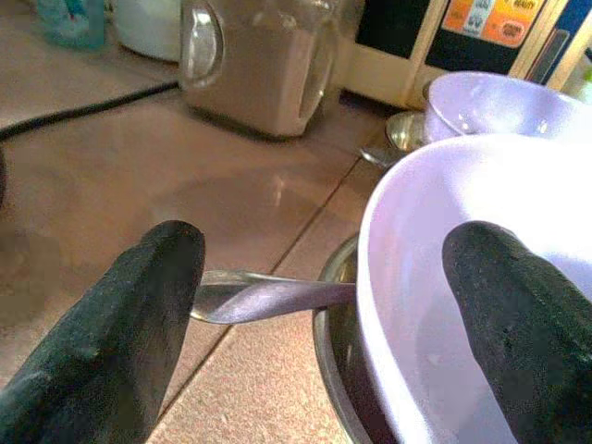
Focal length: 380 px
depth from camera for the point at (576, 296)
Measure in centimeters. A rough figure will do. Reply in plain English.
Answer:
The point at (576, 296) sits about 7 centimeters away.
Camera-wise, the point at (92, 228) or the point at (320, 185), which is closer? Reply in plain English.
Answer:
Should be the point at (92, 228).
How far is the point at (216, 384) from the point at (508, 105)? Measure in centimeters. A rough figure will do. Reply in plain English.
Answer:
Around 31 centimeters, point to point.
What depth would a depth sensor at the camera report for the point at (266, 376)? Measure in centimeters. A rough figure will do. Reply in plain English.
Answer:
Looks like 15 centimeters.
